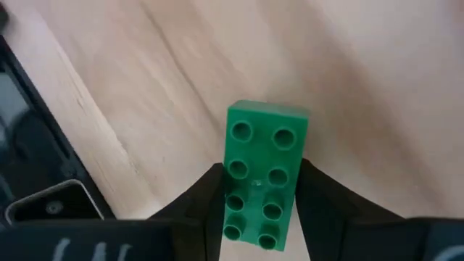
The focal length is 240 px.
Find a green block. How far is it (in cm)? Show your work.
Position in the image: (266, 126)
Endpoints: (226, 169), (296, 181)
Size in the image = √((296 - 226)² + (181 - 169)²) = 71 px
True size ≈ 2.8 cm
Distance from the camera = focal length × true size / size in the image = 240 × 2.8 / 71 = 9.5 cm
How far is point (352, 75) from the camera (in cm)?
10.2
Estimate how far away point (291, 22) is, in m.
0.106
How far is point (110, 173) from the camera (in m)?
0.170
